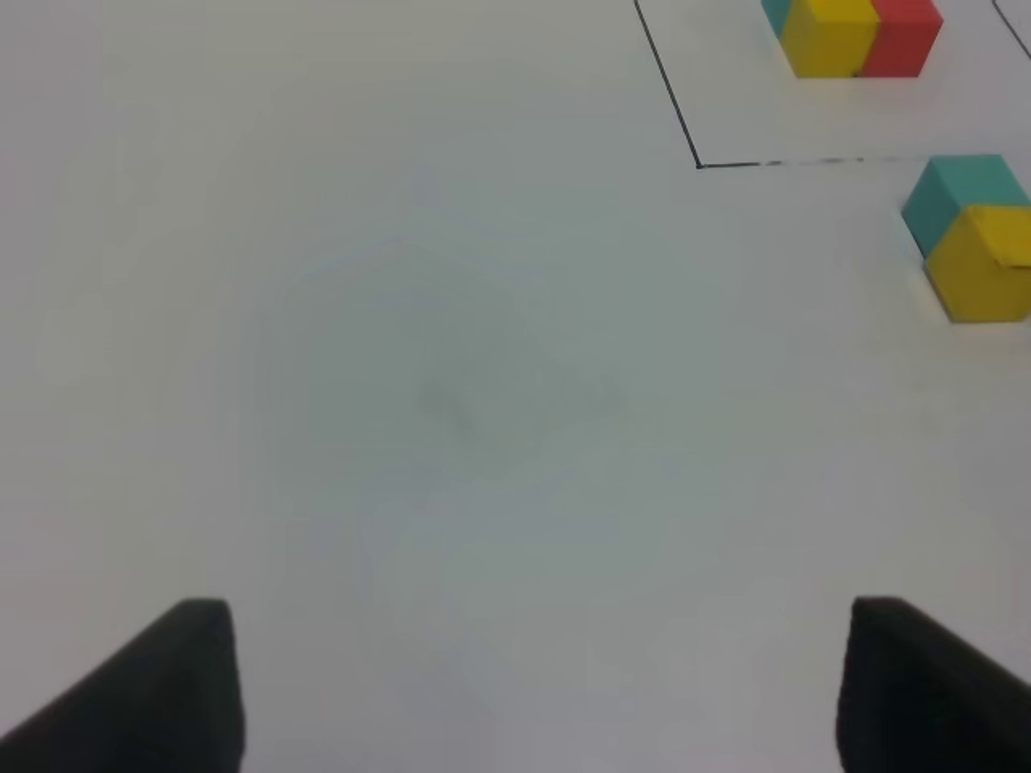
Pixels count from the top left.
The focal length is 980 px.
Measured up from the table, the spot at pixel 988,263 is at 3.6 cm.
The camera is 34.2 cm above the table.
